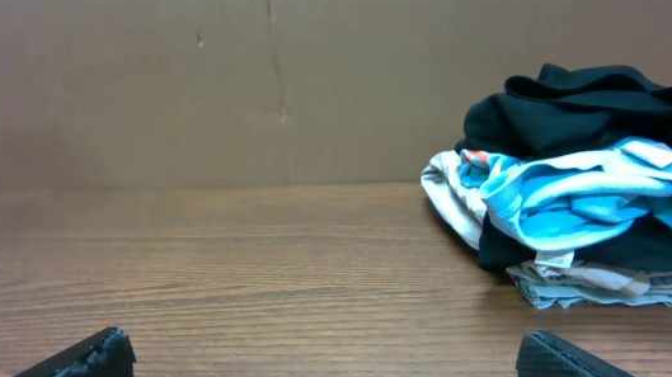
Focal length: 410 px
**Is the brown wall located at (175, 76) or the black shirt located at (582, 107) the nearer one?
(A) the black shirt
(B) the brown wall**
A

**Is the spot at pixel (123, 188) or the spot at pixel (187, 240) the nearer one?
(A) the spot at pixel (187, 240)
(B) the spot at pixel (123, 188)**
A

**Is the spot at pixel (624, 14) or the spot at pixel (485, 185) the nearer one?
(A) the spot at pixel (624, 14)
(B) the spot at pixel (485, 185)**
B

